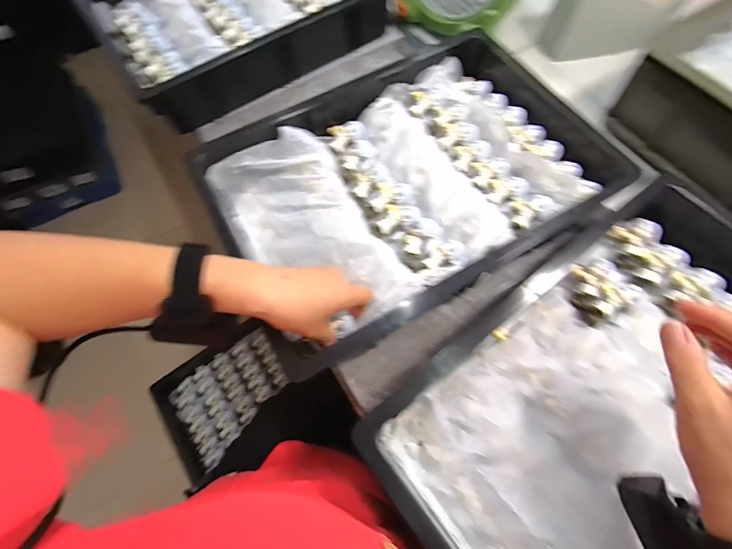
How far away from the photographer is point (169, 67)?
51.5cm

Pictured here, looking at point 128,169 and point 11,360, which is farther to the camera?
point 128,169

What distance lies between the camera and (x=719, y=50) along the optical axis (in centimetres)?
49.3

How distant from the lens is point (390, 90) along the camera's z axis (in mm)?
462

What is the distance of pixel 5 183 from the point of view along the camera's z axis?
1.68 m

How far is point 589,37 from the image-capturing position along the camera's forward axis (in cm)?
52.2

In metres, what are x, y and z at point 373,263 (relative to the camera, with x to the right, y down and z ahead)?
(0.008, -0.012, 0.375)

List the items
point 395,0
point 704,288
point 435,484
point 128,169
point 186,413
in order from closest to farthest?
point 435,484
point 704,288
point 395,0
point 186,413
point 128,169

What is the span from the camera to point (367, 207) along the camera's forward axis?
0.43 meters

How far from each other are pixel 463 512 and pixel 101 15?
2.935 feet

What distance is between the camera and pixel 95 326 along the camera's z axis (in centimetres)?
24.1

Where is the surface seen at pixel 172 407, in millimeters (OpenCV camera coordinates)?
(-596, 411, 1047)

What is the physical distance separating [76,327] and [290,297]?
0.14 meters

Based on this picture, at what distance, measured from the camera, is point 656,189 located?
367 mm

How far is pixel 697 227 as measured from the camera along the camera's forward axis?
0.40 meters

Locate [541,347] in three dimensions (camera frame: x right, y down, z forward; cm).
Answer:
(19.3, 8.0, 37.4)

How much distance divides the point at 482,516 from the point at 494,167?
38.3 centimetres

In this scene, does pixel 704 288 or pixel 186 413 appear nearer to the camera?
pixel 704 288

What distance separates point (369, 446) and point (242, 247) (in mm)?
271

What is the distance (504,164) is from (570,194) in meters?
0.09

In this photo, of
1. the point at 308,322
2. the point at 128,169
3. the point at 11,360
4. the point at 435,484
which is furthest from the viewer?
the point at 128,169

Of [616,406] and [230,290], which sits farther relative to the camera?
[616,406]

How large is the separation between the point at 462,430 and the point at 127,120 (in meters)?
2.13
